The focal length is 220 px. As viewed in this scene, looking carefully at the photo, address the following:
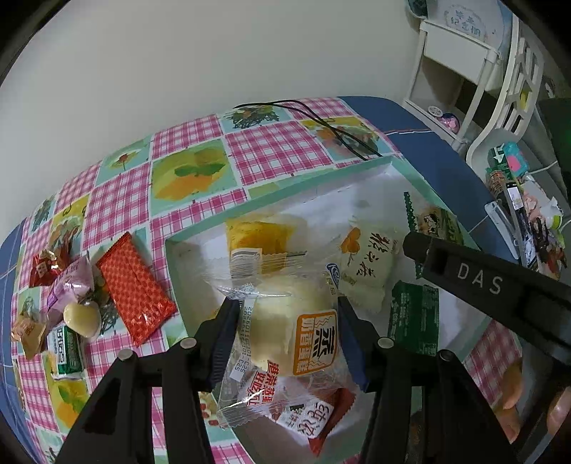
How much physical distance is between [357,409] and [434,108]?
30.04 inches

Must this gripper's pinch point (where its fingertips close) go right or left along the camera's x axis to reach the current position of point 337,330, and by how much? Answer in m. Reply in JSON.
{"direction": "right", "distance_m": 0.026}

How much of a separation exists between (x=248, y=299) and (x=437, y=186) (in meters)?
0.320

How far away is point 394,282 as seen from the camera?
0.610 feet

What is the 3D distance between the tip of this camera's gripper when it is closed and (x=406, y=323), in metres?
0.104

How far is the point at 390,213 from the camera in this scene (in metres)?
0.234

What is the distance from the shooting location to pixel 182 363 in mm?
62

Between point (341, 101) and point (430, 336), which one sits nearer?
point (430, 336)

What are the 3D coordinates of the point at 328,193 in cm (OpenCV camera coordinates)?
(5.1, -5.9, 24.5)

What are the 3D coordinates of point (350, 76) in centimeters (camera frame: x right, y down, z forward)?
(14.9, -38.1, 37.0)

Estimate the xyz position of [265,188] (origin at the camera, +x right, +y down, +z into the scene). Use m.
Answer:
(-0.022, -0.066, 0.251)

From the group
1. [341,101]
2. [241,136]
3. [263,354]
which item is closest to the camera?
[263,354]

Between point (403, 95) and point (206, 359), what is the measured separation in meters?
0.698

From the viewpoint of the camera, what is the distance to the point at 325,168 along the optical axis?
0.884 ft

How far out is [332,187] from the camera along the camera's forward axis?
0.242 meters

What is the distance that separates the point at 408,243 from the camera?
137mm

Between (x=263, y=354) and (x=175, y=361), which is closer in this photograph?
(x=175, y=361)

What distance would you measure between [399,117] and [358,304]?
0.434 metres

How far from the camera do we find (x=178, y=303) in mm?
154

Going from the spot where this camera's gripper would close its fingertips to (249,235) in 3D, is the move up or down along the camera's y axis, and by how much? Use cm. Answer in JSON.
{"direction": "up", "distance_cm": 4.3}

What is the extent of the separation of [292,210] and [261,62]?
30.8 cm

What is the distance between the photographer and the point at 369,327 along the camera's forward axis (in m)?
0.086

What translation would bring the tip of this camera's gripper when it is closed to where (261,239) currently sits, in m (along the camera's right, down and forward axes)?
(-0.017, -0.039, 0.034)

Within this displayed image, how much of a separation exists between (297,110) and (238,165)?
17.3 centimetres

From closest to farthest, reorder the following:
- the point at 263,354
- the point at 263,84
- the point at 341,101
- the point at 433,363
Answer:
the point at 433,363, the point at 263,354, the point at 263,84, the point at 341,101

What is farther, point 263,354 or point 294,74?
point 294,74

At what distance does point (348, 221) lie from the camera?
227 mm
